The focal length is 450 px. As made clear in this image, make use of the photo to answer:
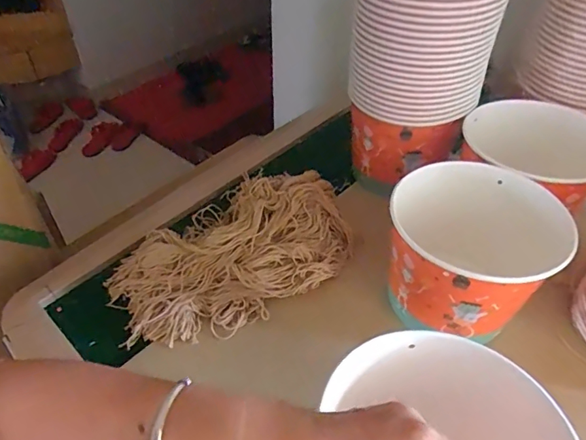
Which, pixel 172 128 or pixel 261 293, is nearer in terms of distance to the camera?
pixel 261 293

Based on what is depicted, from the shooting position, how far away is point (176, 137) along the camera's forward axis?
99.0cm

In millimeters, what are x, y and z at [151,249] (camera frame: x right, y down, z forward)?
(-171, 35, 536)

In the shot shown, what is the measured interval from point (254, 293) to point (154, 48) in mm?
424

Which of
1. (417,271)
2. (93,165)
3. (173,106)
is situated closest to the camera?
(417,271)

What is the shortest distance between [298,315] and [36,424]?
303mm

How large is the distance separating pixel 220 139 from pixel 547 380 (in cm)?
82.0

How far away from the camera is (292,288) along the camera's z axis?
52.3 centimetres

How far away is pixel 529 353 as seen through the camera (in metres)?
0.472

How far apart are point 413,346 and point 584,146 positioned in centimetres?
32.8

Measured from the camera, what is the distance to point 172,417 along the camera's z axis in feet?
0.824

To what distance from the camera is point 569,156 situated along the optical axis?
0.526 m

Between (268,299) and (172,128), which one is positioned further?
(172,128)

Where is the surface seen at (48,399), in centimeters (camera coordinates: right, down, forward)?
(-15.5, 11.3, 27.7)

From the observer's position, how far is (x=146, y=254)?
52.7 centimetres

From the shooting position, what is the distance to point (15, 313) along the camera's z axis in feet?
1.686

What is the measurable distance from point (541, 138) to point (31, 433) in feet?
1.879

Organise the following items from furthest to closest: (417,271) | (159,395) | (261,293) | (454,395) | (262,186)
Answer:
(262,186) > (261,293) > (417,271) > (454,395) > (159,395)

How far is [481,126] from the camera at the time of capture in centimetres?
58.4

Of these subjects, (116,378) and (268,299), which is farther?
(268,299)

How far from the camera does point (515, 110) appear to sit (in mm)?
566

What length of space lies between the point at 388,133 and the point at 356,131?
58mm

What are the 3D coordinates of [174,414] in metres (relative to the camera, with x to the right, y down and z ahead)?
(-0.067, 0.110, 0.252)
